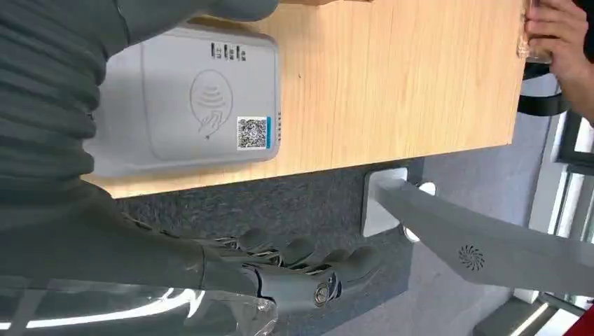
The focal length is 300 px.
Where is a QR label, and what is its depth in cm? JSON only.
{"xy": [252, 127], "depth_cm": 20.2}
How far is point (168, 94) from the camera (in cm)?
16.8
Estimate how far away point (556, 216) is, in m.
2.86
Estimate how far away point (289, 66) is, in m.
0.24
